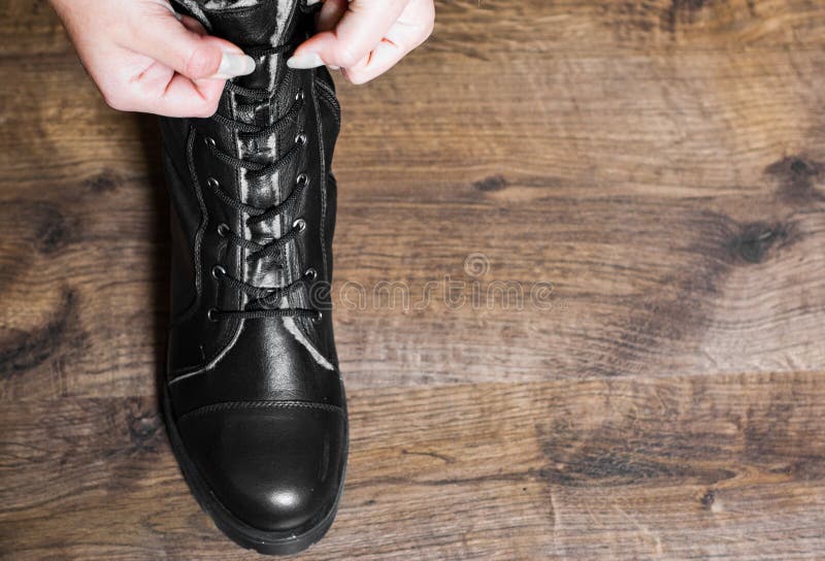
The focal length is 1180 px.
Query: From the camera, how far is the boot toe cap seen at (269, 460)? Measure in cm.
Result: Approximately 62.8 cm.
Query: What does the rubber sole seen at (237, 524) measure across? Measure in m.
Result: Somewhere near 0.098 m.
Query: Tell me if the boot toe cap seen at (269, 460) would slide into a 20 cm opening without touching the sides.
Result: yes
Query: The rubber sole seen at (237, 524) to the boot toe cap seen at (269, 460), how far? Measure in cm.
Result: Roughly 4.0 cm in a straight line.
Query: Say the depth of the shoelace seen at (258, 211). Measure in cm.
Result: Roughly 62.2 cm from the viewpoint.
